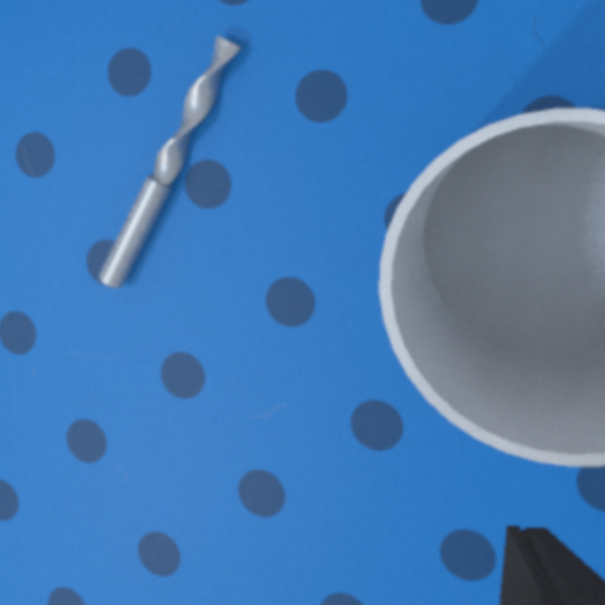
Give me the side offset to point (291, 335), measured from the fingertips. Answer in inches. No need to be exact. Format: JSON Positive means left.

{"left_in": -1}

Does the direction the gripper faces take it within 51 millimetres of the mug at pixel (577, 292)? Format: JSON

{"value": false}

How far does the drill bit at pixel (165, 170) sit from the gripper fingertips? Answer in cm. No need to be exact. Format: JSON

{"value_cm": 22}

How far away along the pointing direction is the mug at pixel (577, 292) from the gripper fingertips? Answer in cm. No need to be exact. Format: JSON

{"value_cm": 16}

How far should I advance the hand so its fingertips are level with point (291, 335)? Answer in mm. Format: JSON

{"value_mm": 192}

